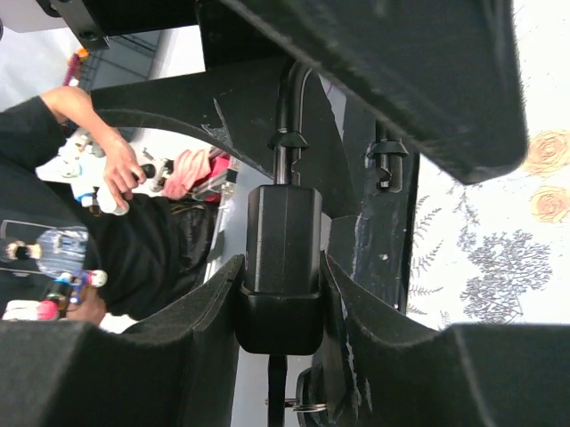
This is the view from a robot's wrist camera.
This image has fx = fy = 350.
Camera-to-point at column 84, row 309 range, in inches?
33.9 in
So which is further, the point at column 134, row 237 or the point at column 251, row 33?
The point at column 134, row 237
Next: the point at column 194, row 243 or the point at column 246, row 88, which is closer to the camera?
The point at column 246, row 88
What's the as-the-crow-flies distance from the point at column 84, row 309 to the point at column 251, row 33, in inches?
36.4 in
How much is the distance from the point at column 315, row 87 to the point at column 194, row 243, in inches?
35.7 in
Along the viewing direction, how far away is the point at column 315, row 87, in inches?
6.2 in
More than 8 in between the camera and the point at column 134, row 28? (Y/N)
N
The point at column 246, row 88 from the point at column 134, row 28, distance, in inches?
1.9 in
